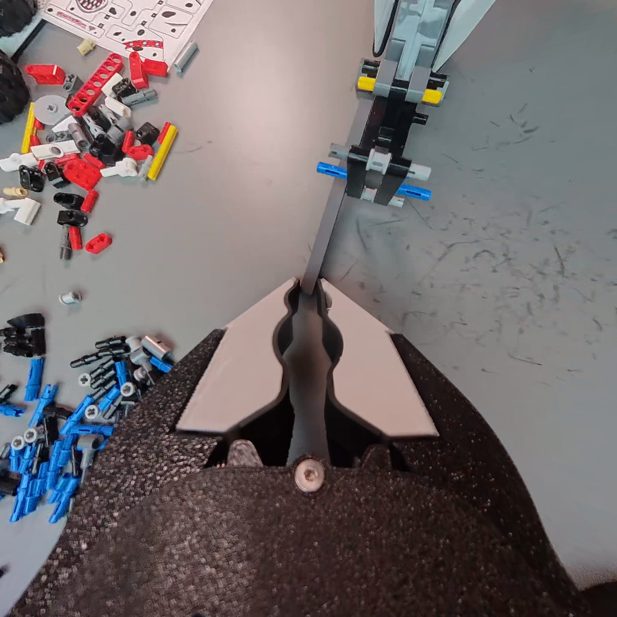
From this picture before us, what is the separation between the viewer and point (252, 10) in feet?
0.622

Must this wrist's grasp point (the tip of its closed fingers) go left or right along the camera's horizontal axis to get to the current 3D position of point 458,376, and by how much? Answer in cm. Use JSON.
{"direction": "right", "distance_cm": 8.2}

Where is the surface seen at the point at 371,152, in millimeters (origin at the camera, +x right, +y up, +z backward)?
(24, 60, -100)

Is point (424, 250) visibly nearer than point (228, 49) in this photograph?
Yes

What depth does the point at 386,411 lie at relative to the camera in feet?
0.224

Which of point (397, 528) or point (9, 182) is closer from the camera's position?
point (397, 528)

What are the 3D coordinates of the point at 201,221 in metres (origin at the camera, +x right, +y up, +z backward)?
(-0.068, 0.056, -0.166)

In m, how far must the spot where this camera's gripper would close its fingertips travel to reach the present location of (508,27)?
0.220

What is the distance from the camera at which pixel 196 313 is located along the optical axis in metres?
0.157

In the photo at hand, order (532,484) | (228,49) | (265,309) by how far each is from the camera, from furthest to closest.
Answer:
(228,49), (532,484), (265,309)

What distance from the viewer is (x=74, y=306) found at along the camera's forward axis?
0.531ft

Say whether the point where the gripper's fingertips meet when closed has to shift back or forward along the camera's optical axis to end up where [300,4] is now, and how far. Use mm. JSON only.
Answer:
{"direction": "forward", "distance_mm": 35}

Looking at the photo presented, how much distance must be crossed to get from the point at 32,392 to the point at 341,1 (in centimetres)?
32.7

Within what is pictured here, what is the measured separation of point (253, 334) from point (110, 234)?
0.144 m

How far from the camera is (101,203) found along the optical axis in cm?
17.2

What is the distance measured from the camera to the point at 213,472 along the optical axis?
52mm

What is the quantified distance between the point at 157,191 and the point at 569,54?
0.282 meters

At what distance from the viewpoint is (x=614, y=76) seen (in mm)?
163

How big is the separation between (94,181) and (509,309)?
27.1 centimetres

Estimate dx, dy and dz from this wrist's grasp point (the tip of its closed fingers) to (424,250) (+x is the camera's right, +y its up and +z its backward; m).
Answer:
(0.069, 0.020, -0.001)

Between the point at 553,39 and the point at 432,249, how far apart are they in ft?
0.545

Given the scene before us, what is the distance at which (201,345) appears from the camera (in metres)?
0.090

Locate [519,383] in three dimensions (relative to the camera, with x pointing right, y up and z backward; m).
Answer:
(0.114, -0.040, -0.139)

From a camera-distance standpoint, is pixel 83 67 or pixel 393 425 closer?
pixel 393 425

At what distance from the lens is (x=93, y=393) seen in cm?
15.2

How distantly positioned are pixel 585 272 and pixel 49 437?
1.030 feet

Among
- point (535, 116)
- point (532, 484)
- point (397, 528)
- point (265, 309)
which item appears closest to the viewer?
point (397, 528)
